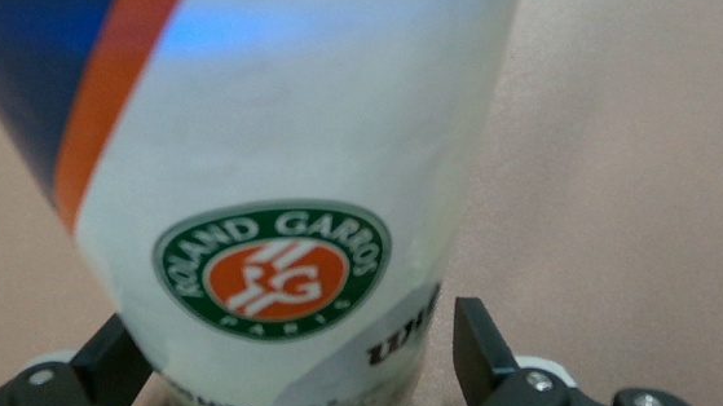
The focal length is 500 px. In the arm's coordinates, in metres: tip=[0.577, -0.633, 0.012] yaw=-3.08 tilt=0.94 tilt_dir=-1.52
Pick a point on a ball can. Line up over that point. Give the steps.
Ball can: at (308, 82)
Going straight down, the gripper lands at: (309, 345)
Error right in the image ~ 0.007 m
Error up in the image ~ -0.035 m, after correcting for the viewing angle (in raw pixels, the point is above the landing spot)
Image right, in the arm's axes = (cos(yaw), sin(yaw)) = (cos(-3.08), sin(-3.08)) = (-0.998, -0.062)
Image up, in the arm's axes = (-sin(yaw), cos(yaw)) = (0.062, -0.998)
Move = error right * image right + error up * image up = 0.007 * (-0.998, -0.062) + (-0.035) * (0.062, -0.998) = (-0.009, 0.034) m
Target = tip + move = (0.577, -0.633) + (-0.009, 0.034) = (0.568, -0.599) m
Distance to move = sqrt((-0.009)**2 + 0.034**2) = 0.035 m
Lined up already (within 0.02 m)? 0.035 >= 0.02, so no
